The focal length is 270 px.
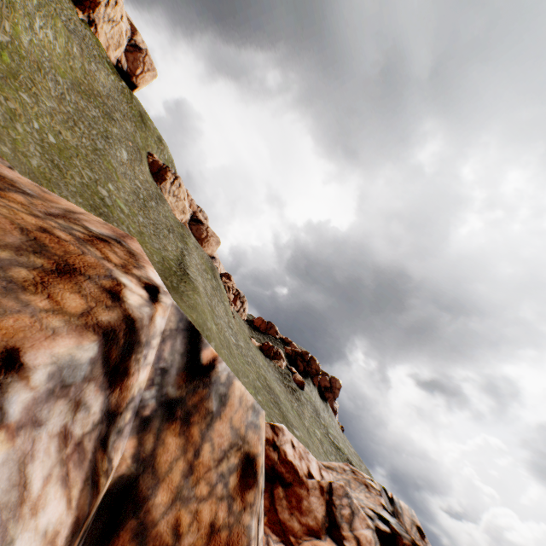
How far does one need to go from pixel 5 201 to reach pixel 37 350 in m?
2.01

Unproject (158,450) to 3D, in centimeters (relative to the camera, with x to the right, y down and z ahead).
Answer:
(-143, 221, 341)

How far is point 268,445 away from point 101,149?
1512 inches

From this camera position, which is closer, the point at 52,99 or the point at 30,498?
the point at 30,498

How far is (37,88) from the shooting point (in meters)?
26.3

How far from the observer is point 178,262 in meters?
35.2

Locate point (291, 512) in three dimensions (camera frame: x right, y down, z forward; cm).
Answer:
(65, 844, 962)

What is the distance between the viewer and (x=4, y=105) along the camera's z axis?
19.9m

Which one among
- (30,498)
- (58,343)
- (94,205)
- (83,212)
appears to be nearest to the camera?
(30,498)

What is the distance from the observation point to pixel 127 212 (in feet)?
102

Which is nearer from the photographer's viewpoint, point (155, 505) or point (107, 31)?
point (155, 505)

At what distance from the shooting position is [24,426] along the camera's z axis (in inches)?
70.9

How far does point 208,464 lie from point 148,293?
2.65 meters

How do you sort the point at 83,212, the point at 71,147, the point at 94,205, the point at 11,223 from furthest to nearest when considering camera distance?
the point at 71,147 → the point at 94,205 → the point at 83,212 → the point at 11,223

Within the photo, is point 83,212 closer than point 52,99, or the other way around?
point 83,212

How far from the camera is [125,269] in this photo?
11.8 ft

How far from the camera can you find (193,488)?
3.66m

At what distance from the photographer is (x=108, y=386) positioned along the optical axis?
8.80ft

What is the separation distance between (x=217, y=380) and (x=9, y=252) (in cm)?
316

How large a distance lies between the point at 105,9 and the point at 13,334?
85176 mm

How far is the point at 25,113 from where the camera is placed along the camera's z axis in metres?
22.2

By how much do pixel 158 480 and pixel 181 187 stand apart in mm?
65384

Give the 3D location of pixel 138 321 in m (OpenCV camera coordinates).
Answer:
(-1.52, 0.55, 3.10)
